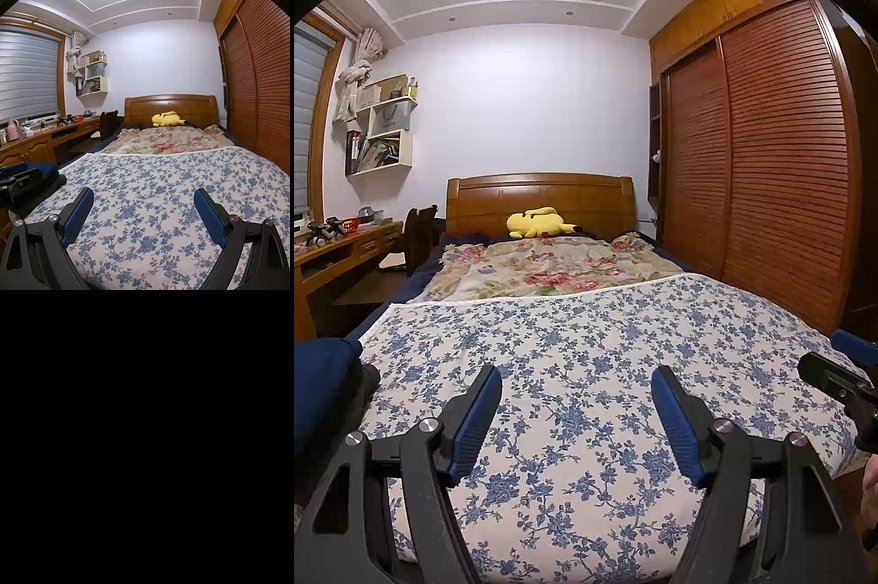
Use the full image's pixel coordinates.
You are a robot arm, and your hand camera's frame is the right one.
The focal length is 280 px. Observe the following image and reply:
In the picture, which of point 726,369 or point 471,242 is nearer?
point 726,369

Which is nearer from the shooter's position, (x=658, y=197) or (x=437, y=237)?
(x=437, y=237)

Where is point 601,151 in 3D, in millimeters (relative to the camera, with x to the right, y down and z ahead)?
(132, -1106, 1979)

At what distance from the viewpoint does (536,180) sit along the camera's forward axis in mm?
1916

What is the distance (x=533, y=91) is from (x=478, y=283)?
1.647 m

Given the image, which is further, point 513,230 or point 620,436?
point 513,230

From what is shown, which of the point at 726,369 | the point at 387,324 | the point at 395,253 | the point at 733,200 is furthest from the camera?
the point at 395,253

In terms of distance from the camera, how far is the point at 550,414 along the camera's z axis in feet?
1.458

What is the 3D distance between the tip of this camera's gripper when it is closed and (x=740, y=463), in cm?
8.5

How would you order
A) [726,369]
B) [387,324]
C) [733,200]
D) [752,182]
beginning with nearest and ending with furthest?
[726,369]
[387,324]
[752,182]
[733,200]

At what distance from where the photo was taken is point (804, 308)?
792mm

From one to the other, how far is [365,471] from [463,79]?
96.47 inches

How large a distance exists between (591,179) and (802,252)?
1596 mm

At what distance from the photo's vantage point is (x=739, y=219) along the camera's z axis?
1100 mm

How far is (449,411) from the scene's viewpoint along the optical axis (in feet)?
0.285

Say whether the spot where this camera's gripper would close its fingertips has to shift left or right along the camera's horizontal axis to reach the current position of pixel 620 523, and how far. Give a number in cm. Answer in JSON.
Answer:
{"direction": "right", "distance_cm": 4.8}

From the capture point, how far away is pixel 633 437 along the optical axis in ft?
1.307

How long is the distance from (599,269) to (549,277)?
24.9 centimetres

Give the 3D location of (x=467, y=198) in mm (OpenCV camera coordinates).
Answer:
(-853, -692, 1822)

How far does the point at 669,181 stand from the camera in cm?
169.9

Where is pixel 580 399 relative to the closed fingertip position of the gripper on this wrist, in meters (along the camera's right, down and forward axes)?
(-0.005, 0.160, 0.363)

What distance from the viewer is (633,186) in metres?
2.110

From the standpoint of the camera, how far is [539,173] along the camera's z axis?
1937 mm

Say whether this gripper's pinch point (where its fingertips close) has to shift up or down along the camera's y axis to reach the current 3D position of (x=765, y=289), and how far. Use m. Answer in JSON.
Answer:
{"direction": "up", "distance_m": 0.055}

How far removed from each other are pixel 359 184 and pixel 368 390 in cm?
214.1

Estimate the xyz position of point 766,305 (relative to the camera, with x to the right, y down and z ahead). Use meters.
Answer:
(0.637, 0.040, 0.832)

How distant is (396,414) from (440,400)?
3.81 inches
